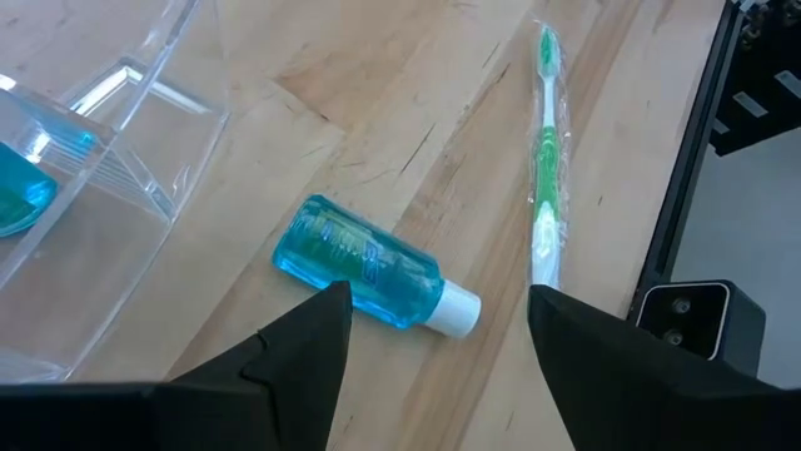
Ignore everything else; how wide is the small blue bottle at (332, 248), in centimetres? 3.3 cm
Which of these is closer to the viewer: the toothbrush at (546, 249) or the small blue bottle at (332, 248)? The small blue bottle
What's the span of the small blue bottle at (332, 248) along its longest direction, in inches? 3.5 in
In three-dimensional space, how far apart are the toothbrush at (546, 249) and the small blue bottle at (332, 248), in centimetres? 11.2 cm
